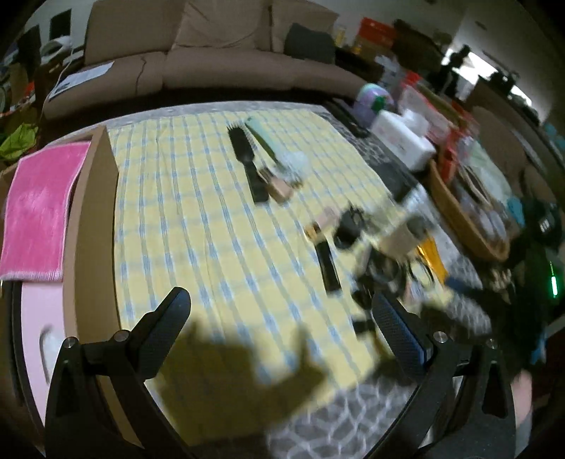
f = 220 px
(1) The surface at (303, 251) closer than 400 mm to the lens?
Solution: yes
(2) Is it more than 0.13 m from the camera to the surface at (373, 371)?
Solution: yes
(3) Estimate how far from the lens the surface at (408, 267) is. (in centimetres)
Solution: 29.6 cm
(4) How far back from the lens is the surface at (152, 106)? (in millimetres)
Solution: 694 mm
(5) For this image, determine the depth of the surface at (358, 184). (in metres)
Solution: 0.384 m
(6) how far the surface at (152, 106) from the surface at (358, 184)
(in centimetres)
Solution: 86.5 cm
